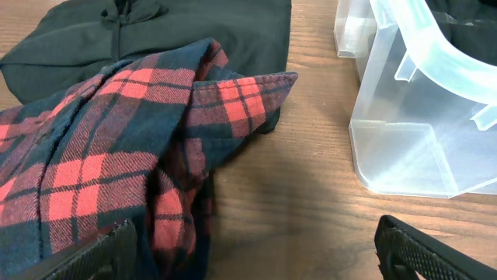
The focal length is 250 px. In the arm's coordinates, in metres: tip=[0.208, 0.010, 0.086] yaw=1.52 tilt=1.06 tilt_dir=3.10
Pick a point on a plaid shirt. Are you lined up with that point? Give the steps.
Plaid shirt: pixel (102, 155)
Going straight down, the gripper lands at: (250, 268)
Offset right in the picture ~ -0.069 m
Offset up in the picture ~ 0.035 m
Picture right, in the arm's axes = (cos(yaw), sin(yaw)) = (cos(1.52), sin(1.52)) = (0.051, 0.999)
Picture up, in the arm's axes = (-sin(yaw), cos(yaw)) = (-0.999, 0.051)
Move = offset right * picture right + offset up * picture up = -0.069 * (0.051, 0.999) + 0.035 * (-0.999, 0.051) = (-0.038, -0.067) m
Goal = tip + move = (0.208, 0.010) + (-0.038, -0.067) = (0.170, -0.057) m
Length of the move = sqrt((-0.038)**2 + (-0.067)**2) = 0.077 m
Lined up (within 0.02 m)? 0.077 >= 0.02, so no
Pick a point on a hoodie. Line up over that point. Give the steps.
Hoodie: pixel (155, 31)
Going straight down, the gripper lands at: (250, 268)
Offset right in the picture ~ -0.094 m
Offset up in the picture ~ 0.201 m
Picture right, in the arm's axes = (cos(yaw), sin(yaw)) = (cos(1.52), sin(1.52)) = (0.051, 0.999)
Picture up, in the arm's axes = (-sin(yaw), cos(yaw)) = (-0.999, 0.051)
Move = offset right * picture right + offset up * picture up = -0.094 * (0.051, 0.999) + 0.201 * (-0.999, 0.051) = (-0.206, -0.084) m
Goal = tip + move = (0.208, 0.010) + (-0.206, -0.084) = (0.002, -0.074) m
Length of the move = sqrt((-0.206)**2 + (-0.084)**2) = 0.222 m
Lined up before the move (within 0.02 m)? 0.222 >= 0.02, so no
